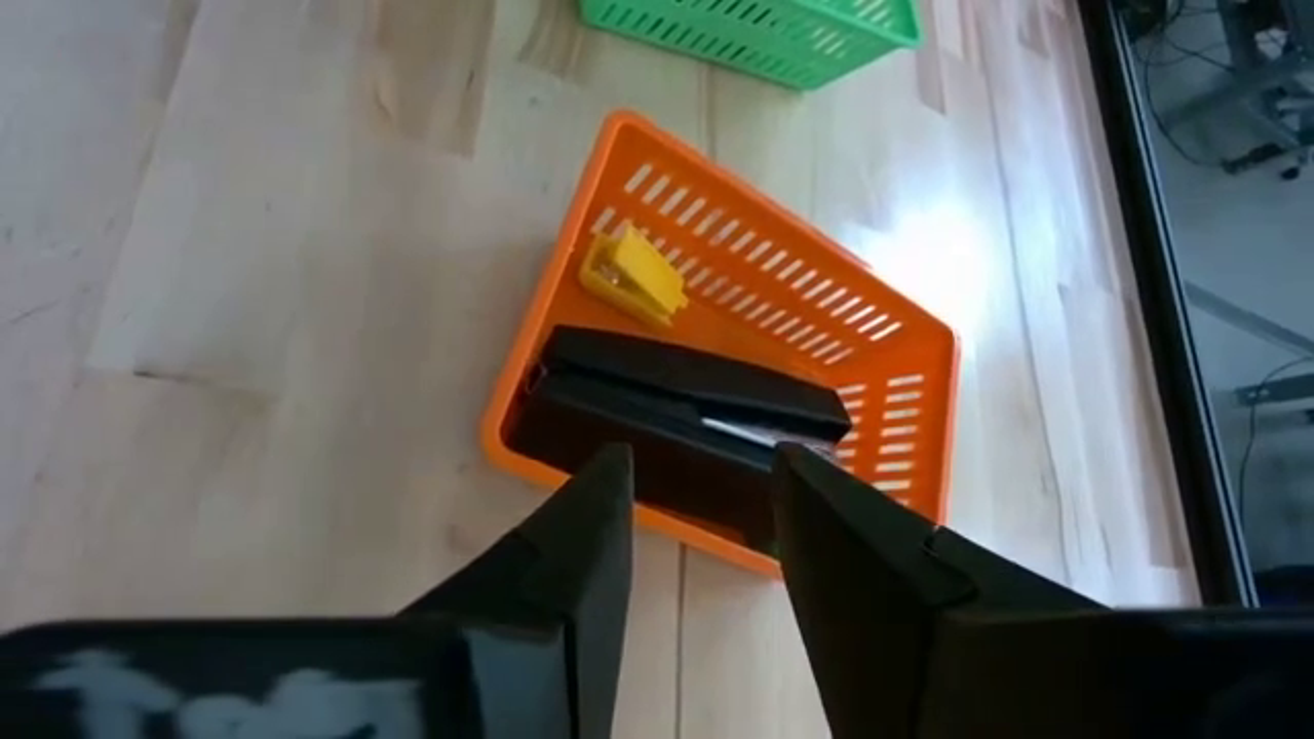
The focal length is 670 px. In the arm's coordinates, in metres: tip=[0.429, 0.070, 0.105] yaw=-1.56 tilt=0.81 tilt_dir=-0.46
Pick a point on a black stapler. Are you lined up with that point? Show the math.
Black stapler: pixel (688, 401)
Spot straight below the gripper: (527, 537)
Gap right in the picture ≈ 0.040 m
Gap up in the picture ≈ 0.041 m
Picture right, in the arm's axes = (cos(yaw), sin(yaw)) = (cos(-1.56), sin(-1.56)) = (0.011, -1.000)
Picture up, in the arm's axes = (-sin(yaw), cos(yaw)) = (1.000, 0.011)
Move = gap right * picture right + gap up * picture up = 0.040 * (0.011, -1.000) + 0.041 * (1.000, 0.011) = (0.041, -0.040) m
Goal = tip + move = (0.429, 0.070) + (0.041, -0.040) = (0.470, 0.030) m
Length of the move = sqrt(0.041^2 + (-0.040)^2) = 0.057 m
Lined up (within 0.02 m)? 0.057 >= 0.02, so no
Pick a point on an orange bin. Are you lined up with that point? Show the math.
Orange bin: pixel (902, 360)
Spot straight below the gripper: (527, 537)
Gap right in the picture ≈ 0.132 m
Gap up in the picture ≈ 0.069 m
Picture right, in the arm's axes = (cos(yaw), sin(yaw)) = (cos(-1.56), sin(-1.56)) = (0.011, -1.000)
Picture up, in the arm's axes = (-sin(yaw), cos(yaw)) = (1.000, 0.011)
Move = gap right * picture right + gap up * picture up = 0.132 * (0.011, -1.000) + 0.069 * (1.000, 0.011) = (0.070, -0.131) m
Goal = tip + move = (0.429, 0.070) + (0.070, -0.131) = (0.499, -0.061) m
Length of the move = sqrt(0.070^2 + (-0.131)^2) = 0.149 m
Lined up (within 0.02 m)? 0.149 >= 0.02, so no
